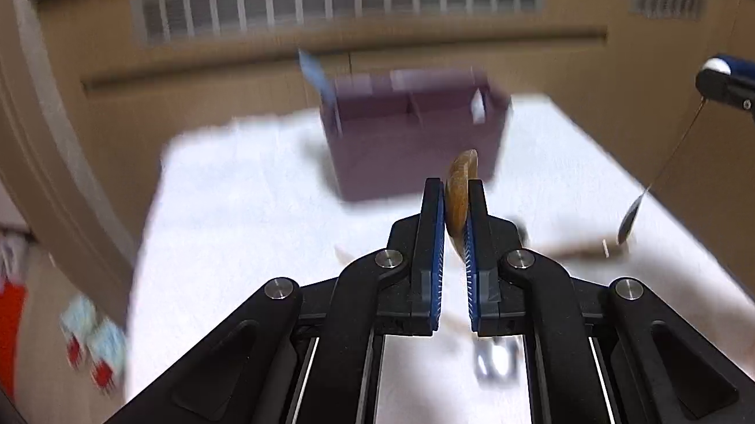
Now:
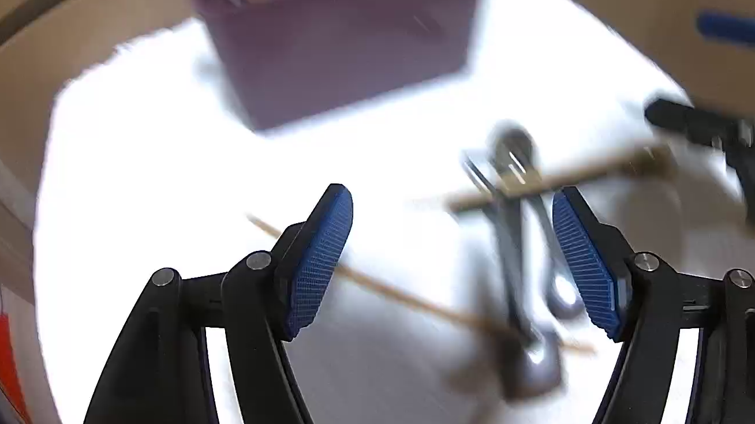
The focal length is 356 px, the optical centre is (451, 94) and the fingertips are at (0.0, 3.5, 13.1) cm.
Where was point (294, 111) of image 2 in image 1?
[375, 193]
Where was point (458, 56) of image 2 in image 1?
[487, 171]
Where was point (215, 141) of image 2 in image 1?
[315, 203]
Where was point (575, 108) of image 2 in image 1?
[565, 212]
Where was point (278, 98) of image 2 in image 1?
[365, 182]
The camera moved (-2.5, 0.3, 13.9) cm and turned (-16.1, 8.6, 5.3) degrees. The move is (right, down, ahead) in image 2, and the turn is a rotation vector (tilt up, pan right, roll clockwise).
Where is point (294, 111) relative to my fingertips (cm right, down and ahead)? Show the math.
Same point in image 1: (375, 193)
Lens distortion: too large to triangulate
Depth by eye ≈ 22.2 cm
Right of the camera ≈ -10.5 cm
Down from the camera ≈ 1.2 cm
Offset = (right, down, depth) - fingertips = (-10.5, 1.2, 22.2) - (0.0, 3.5, 13.1) = (-10.5, -2.3, 9.1) cm
If I closed now, would that point be between the fingertips? no
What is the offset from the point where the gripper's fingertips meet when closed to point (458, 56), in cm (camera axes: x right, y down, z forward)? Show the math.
Same point in image 1: (487, 171)
Lens distortion: too large to triangulate
Depth by eye ≈ 26.5 cm
Right of the camera = (x - centre x) × depth / focal length = (458 - 451) × 26.5 / 356 = 0.5 cm
Down from the camera = (y - centre y) × depth / focal length = (56 - 94) × 26.5 / 356 = -2.8 cm
Offset = (right, down, depth) - fingertips = (0.5, -2.8, 26.5) - (0.0, 3.5, 13.1) = (0.5, -6.3, 13.4) cm
If I closed now, would that point be between the fingertips? no
